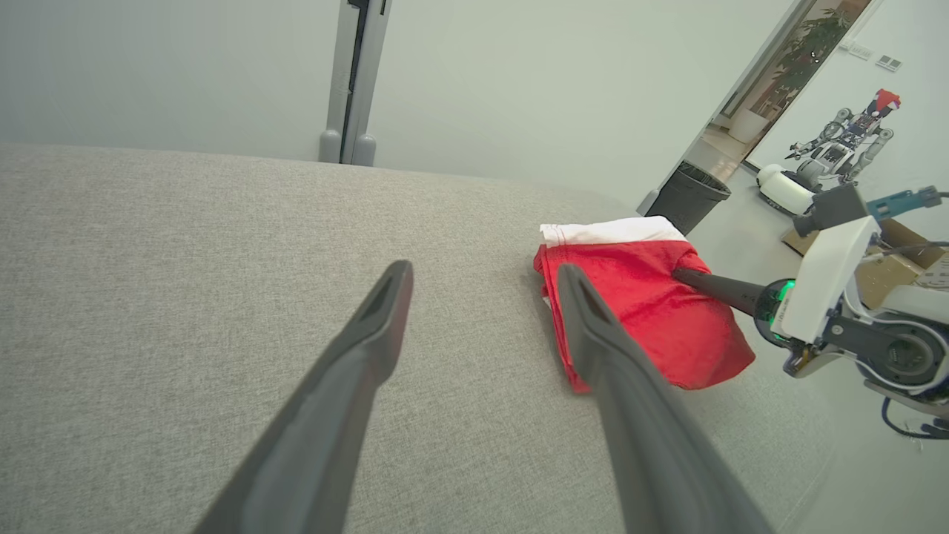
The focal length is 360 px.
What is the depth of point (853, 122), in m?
2.527
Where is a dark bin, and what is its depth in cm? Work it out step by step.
Location: (686, 196)
Opposite edges: (664, 184), (705, 215)
Size in the image = sqrt((705 - 664)**2 + (215 - 184)**2) = 51 px
True size ~ 18.5 cm
Distance from the camera = focal length * true size / size in the image = 360 * 18.5 / 51 = 130.6 cm
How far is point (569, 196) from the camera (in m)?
0.565
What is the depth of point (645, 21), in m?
0.803
